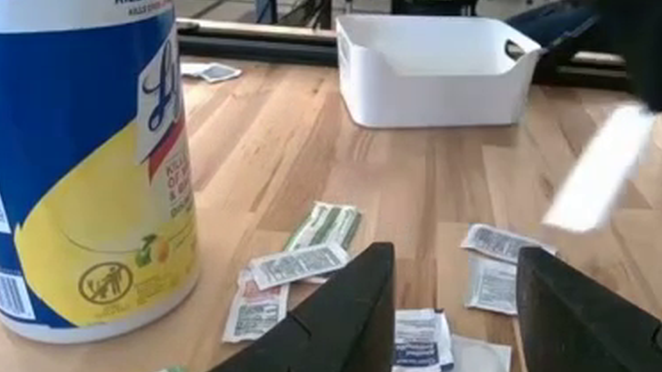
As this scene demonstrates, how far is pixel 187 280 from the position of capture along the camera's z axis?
34.9 cm

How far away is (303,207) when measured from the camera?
0.44m

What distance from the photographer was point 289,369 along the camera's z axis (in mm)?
62

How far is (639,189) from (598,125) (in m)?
0.14

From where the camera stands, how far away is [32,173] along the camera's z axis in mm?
271

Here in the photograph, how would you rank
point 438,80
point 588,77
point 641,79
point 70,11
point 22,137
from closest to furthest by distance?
point 70,11
point 22,137
point 641,79
point 438,80
point 588,77

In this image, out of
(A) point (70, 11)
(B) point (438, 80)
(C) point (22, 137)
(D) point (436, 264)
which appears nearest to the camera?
(A) point (70, 11)

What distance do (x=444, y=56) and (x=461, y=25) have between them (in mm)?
41

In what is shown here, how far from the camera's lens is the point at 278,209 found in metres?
0.44

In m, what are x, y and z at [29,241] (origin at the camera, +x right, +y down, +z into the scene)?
(-0.139, 0.026, 0.291)

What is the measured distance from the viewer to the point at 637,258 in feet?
1.24

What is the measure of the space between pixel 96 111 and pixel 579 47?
60.6cm

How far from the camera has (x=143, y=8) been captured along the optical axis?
0.26 metres

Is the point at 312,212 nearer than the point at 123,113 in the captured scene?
No

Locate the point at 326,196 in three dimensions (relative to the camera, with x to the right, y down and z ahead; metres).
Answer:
(-0.002, 0.008, 0.458)

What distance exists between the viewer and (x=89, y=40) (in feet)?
0.83

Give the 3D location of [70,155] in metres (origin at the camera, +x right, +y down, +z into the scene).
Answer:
(-0.113, -0.013, 0.272)

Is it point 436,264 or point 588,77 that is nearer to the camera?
point 436,264

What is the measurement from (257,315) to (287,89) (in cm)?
38.6

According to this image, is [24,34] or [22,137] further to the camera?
[22,137]

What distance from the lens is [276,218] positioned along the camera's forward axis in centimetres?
42.9

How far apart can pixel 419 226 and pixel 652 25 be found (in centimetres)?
20.5

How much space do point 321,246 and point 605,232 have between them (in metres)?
0.21
